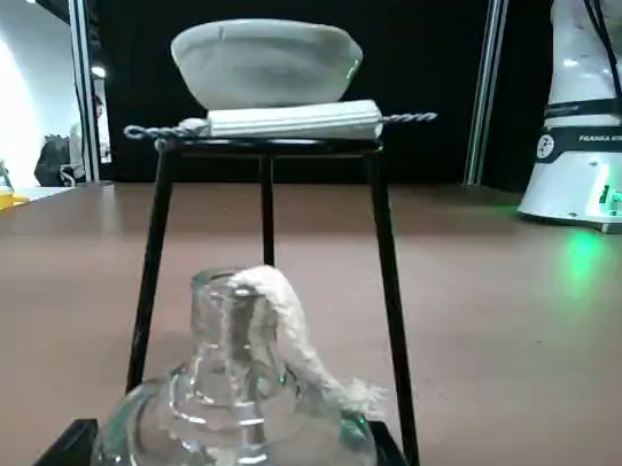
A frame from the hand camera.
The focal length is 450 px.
Query: What's the spacing between the jaw tips and the white crucible at (266, 63)? Roughly is fine.
Result: approximately 12 cm
Query: Looking through the gripper camera, what's the vertical distance between the gripper's aim line and the white clay triangle at (295, 117)? Roughly is fine.
Result: up by 10 cm
Query: Is the white clay triangle at (295, 117) positioned to the left or right of the gripper in this frame?
Result: right
